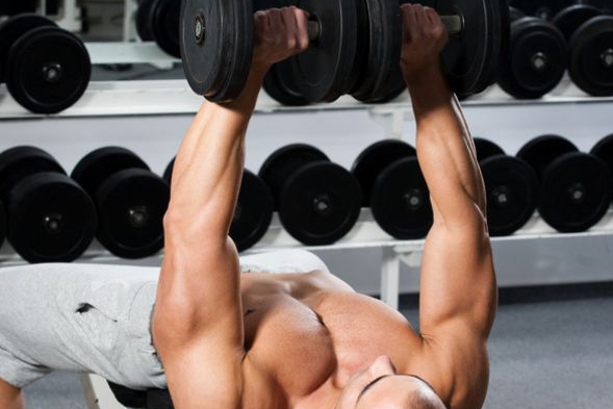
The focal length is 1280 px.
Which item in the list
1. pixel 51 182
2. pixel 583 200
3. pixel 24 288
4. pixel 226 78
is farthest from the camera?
pixel 583 200

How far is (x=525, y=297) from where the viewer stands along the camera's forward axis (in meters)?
4.77

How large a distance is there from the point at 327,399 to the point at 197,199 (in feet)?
1.32

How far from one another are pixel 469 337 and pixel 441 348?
6cm

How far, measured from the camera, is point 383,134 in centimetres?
465

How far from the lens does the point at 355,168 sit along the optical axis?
3962 mm

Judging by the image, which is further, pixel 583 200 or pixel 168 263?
pixel 583 200

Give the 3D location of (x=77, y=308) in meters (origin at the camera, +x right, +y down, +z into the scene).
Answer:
(-0.41, 0.19, 2.30)

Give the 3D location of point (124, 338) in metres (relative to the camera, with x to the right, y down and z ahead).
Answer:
(-0.32, 0.23, 2.22)

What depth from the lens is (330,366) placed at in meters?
2.11

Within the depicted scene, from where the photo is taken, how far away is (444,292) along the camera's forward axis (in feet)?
7.11

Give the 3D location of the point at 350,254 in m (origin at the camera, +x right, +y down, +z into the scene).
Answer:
(0.16, 0.18, 4.61)

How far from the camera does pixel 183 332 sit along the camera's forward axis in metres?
1.96

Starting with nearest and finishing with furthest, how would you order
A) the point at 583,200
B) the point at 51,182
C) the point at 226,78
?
the point at 226,78 < the point at 51,182 < the point at 583,200

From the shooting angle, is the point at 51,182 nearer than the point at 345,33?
No

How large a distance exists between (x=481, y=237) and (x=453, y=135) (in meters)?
0.18

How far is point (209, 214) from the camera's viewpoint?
193cm

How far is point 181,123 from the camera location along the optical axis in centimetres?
438

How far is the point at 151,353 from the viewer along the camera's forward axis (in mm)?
2198

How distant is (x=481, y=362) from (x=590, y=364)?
1984mm

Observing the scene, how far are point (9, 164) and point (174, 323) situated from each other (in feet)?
5.76

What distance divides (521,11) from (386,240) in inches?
54.8
